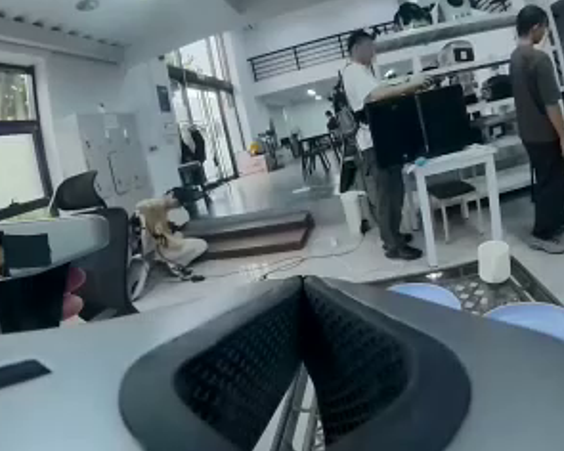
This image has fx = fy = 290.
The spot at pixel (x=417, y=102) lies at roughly 67 in from the camera.
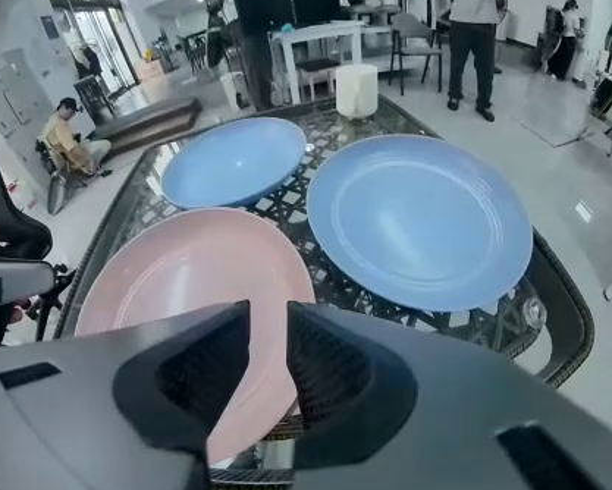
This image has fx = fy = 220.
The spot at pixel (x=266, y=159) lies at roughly 14 in from the camera.
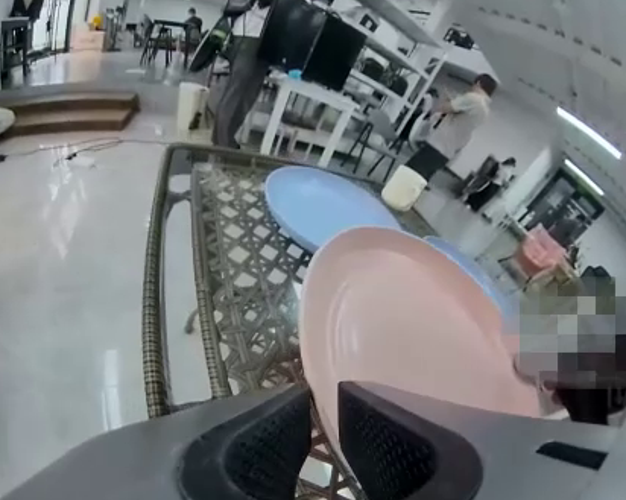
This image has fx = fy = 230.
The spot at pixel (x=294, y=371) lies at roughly 8 in from the camera.
